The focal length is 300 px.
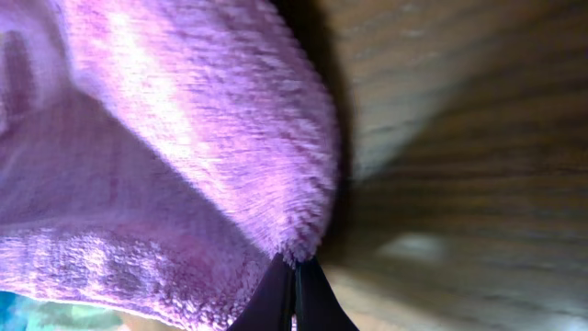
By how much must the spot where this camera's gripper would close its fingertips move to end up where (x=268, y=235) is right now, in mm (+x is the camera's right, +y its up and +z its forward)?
(-7, 11, 4)

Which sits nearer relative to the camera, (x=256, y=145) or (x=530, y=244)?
(x=530, y=244)

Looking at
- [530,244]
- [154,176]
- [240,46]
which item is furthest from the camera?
[154,176]

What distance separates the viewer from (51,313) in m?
0.908

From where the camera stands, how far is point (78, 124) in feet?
0.558

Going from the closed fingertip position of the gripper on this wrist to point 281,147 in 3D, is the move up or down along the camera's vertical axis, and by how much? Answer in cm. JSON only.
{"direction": "up", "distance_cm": 3.9}

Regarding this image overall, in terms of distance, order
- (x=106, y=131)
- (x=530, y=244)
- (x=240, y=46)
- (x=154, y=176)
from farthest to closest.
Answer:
(x=106, y=131) > (x=154, y=176) > (x=240, y=46) > (x=530, y=244)

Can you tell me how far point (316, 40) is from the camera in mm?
69

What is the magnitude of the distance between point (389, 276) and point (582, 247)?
41 millimetres

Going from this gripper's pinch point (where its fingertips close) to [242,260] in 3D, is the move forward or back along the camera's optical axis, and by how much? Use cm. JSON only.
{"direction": "forward", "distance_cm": 1.8}

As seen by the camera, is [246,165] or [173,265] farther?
[173,265]

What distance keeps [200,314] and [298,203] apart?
6.4 centimetres

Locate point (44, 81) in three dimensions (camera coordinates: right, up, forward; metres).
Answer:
(-0.155, 0.052, 0.185)

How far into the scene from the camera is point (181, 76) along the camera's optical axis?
98 millimetres

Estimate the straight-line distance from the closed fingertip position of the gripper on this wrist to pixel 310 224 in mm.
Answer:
21

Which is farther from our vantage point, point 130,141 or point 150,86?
point 130,141

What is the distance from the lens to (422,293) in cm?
7.5

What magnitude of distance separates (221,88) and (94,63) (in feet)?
0.299

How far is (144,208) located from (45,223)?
61 mm

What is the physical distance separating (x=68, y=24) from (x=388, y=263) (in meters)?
0.170

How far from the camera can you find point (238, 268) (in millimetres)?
113

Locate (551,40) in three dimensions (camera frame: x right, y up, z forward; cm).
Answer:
(3.8, 1.8, 4.3)

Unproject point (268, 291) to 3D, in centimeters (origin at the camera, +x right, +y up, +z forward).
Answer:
(-0.5, -2.8, 6.6)

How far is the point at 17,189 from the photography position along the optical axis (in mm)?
171

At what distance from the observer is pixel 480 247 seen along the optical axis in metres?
0.061

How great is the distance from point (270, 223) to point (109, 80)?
10.3 centimetres

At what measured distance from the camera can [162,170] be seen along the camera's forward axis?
0.134m
